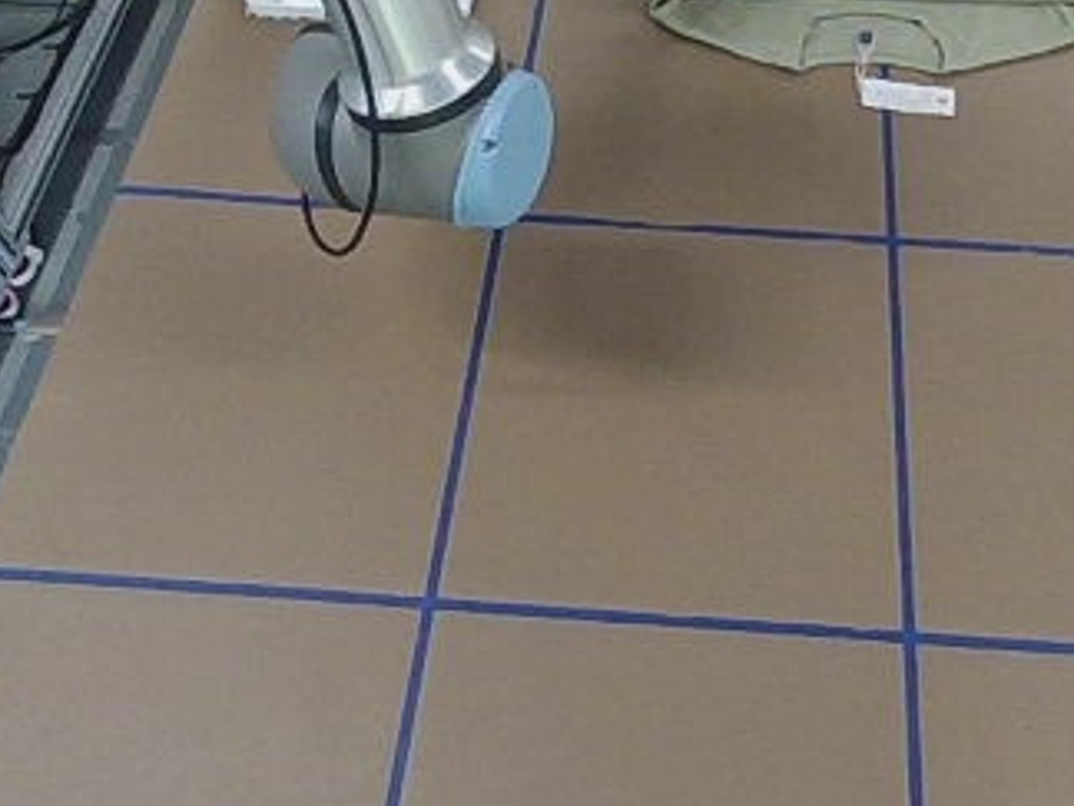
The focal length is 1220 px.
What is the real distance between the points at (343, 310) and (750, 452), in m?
0.418
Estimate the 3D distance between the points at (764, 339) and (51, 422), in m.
0.659
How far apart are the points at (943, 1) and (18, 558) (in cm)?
110.8
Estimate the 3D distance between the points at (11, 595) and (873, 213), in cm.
86.0
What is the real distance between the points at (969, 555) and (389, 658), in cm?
49.3
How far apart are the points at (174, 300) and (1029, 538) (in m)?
0.828
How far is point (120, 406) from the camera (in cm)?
112.3
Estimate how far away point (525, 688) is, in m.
0.980
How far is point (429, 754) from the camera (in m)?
0.953
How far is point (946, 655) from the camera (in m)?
0.997
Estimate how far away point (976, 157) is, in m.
1.299
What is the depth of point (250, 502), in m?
1.071
